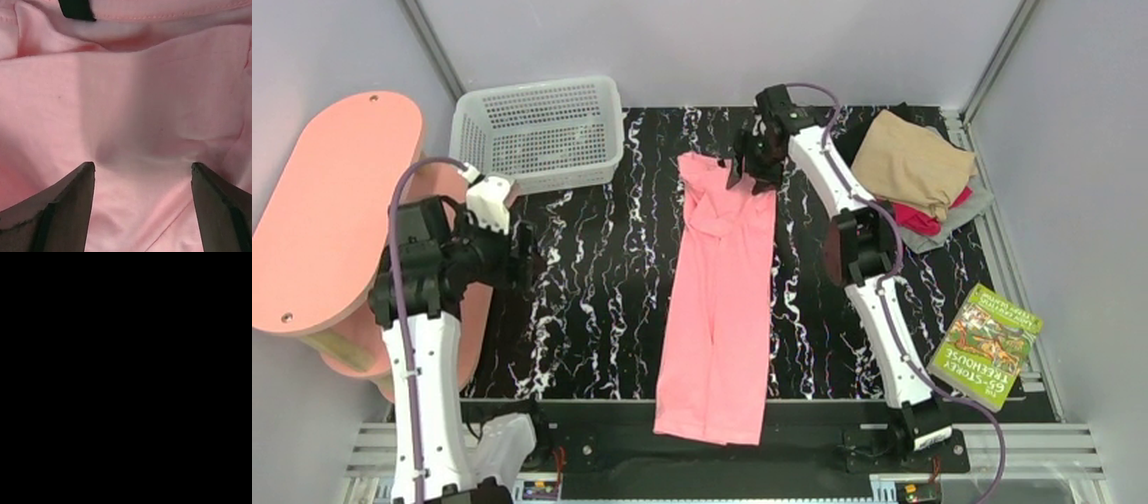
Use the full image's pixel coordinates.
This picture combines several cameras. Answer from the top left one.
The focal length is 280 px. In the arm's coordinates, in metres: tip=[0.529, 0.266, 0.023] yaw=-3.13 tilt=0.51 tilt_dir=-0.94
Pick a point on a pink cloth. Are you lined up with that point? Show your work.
Pink cloth: pixel (156, 99)
Spot straight below the gripper: (145, 158)
Offset right in the image ~ 0.005 m
Offset up in the image ~ 0.035 m
Image right, in the arm's axes = (cos(yaw), sin(yaw)) = (cos(-3.13), sin(-3.13)) = (-1.000, -0.012)
Image up, in the arm's axes = (-sin(yaw), cos(yaw)) = (0.012, -1.000)
Move = offset right * image right + offset up * image up = 0.005 * (-1.000, -0.012) + 0.035 * (0.012, -1.000) = (-0.005, -0.035) m
Goal = tip + move = (0.529, 0.266) + (-0.005, -0.035) = (0.524, 0.231) m
Length of the move = sqrt((-0.005)**2 + (-0.035)**2) = 0.035 m
Lined up (within 0.02 m)? 0.035 >= 0.02, so no
